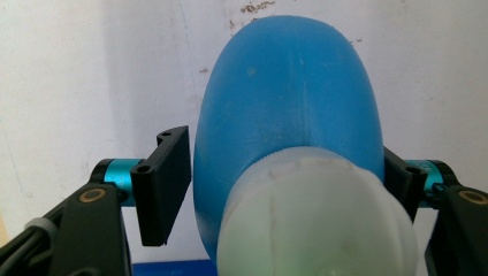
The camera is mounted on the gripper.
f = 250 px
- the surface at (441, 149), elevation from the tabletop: 0 mm.
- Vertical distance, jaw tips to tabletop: 113 mm.
